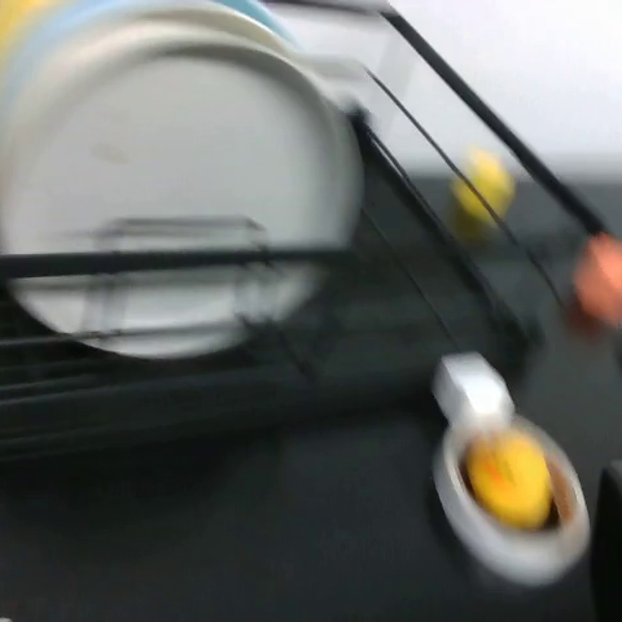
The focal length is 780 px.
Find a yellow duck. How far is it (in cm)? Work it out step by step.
Position in the image: (507, 467)
Endpoints: (473, 492), (549, 472)
Apparent span = sqrt((549 - 473)^2 + (492 - 472)^2) = 79 px
Actual span: about 5.2 cm
Depth = focal length * actual span / apparent span = 780 * 5.2 / 79 = 51.3 cm
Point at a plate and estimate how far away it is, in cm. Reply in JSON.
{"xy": [172, 135], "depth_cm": 42.0}
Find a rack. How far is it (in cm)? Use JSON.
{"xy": [403, 298], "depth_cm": 63.5}
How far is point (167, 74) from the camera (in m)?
0.396
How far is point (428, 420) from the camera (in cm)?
54.9
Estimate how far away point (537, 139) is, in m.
0.851
